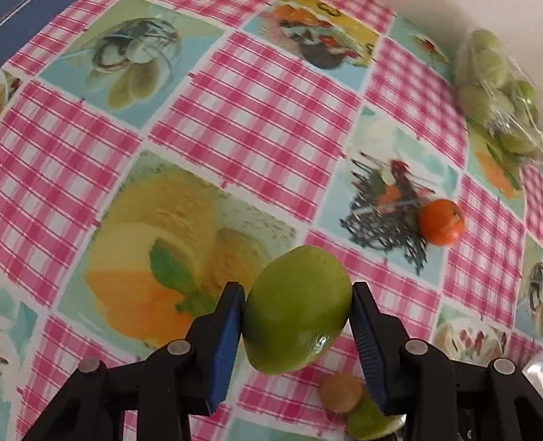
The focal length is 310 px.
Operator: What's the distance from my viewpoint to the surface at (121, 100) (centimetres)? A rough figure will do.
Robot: Roughly 18 cm from the viewpoint.
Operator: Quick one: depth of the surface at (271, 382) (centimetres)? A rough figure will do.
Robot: The camera is 16 cm from the surface at (271, 382).
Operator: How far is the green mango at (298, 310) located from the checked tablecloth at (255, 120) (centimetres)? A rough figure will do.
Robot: Roughly 15 cm in a straight line.
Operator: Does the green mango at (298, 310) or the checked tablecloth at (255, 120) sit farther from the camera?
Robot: The checked tablecloth.
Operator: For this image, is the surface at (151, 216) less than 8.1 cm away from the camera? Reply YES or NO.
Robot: NO.
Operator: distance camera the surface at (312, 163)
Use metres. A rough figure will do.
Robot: 0.21 m or so.
